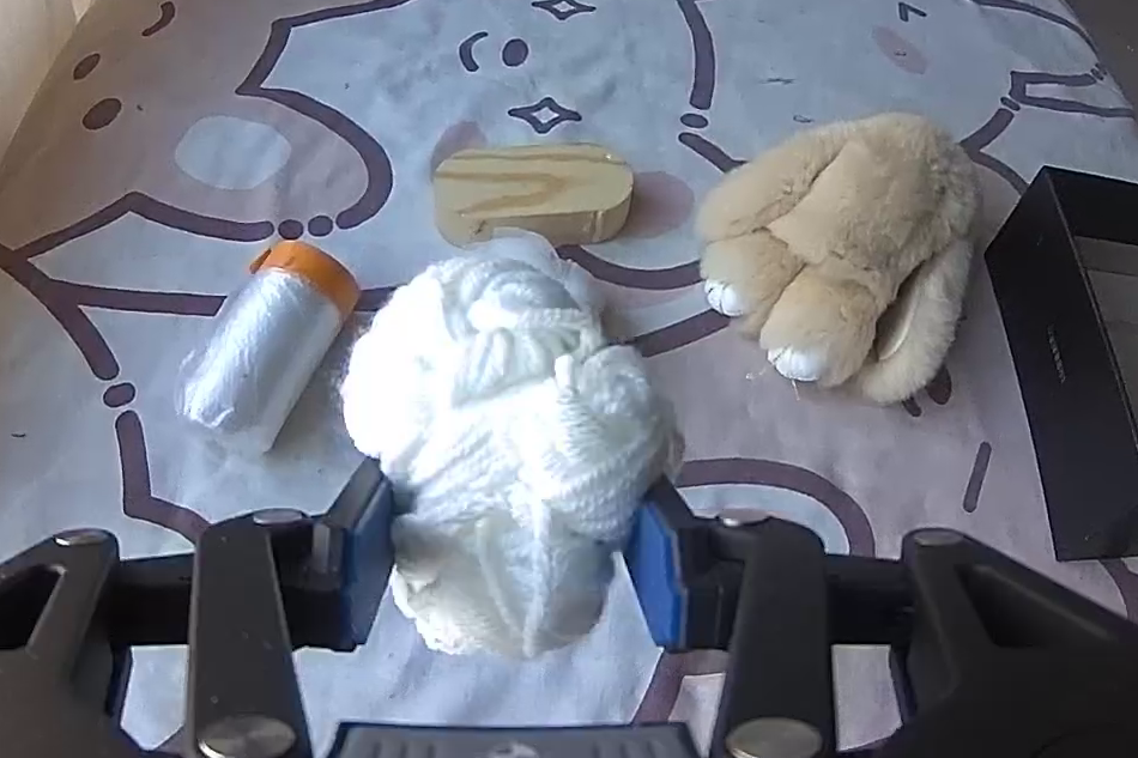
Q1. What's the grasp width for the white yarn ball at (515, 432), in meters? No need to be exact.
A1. 0.04

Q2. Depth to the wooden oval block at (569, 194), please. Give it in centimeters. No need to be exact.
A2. 41

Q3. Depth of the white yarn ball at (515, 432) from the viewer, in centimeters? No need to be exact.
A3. 13

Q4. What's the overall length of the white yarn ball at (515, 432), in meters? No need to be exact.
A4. 0.07

